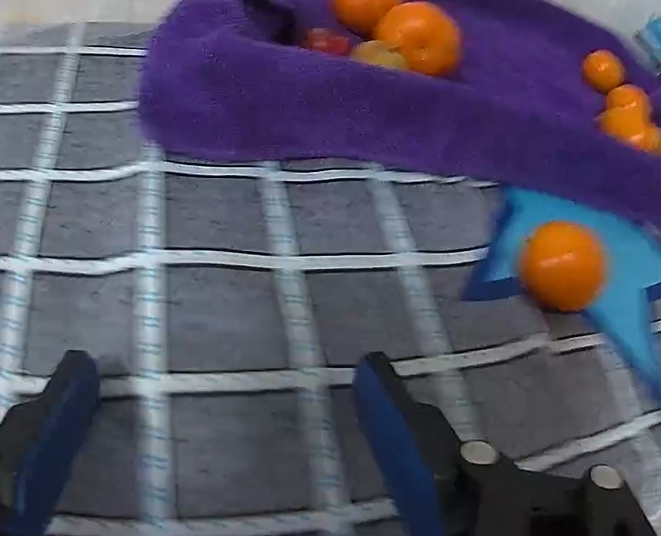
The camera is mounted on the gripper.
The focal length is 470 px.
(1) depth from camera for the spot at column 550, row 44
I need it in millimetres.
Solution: Approximately 327mm.
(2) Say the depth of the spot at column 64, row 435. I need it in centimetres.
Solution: Roughly 7.9cm.
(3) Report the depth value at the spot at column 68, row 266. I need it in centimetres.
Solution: I'd say 12.7cm.
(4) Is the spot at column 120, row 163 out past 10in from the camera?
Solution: nope
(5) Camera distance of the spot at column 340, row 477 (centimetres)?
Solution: Maybe 11.5cm.
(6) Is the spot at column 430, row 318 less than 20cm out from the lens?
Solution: yep
